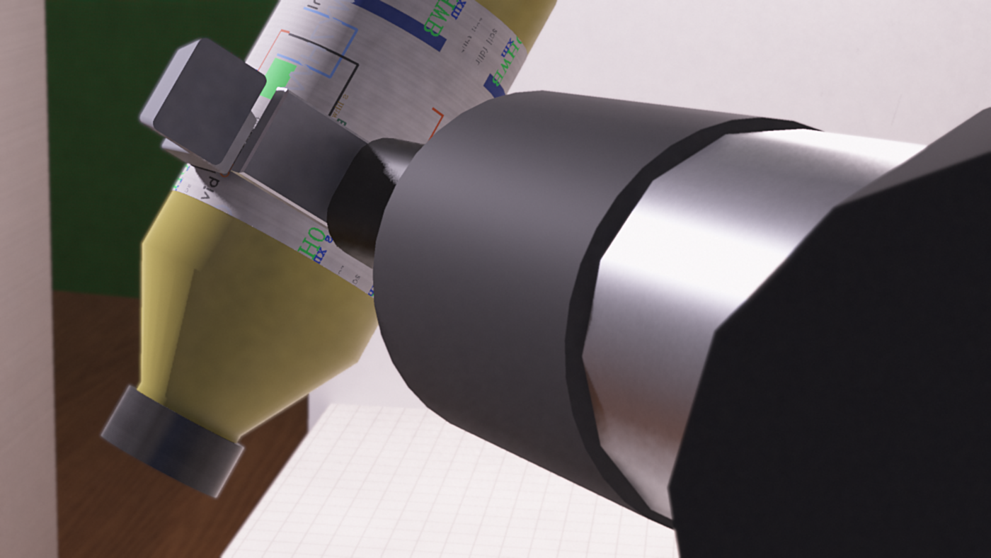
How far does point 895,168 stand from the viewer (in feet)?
0.681

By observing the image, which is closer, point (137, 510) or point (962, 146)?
point (962, 146)

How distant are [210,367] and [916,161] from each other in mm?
239

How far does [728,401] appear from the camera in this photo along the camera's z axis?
0.193 meters

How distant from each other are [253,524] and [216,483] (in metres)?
0.411

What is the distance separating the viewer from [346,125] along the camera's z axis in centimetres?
41.2

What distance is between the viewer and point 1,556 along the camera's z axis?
6.077ft

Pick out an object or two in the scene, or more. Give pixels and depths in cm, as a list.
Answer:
- bottle (268,268): 40.9 cm

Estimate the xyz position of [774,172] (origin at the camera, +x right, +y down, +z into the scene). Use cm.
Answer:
(3.8, -1.4, 25.3)

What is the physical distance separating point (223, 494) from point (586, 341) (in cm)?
267.3

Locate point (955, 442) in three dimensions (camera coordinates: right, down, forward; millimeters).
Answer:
(45, 16, 184)

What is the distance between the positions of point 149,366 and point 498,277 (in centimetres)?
15.8

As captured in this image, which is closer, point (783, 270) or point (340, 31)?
point (783, 270)

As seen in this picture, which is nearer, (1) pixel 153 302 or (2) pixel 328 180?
(2) pixel 328 180

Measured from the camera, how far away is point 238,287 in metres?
0.408

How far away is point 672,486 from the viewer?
0.197 metres

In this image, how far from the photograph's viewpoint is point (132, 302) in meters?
4.075

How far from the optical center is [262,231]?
0.409 meters
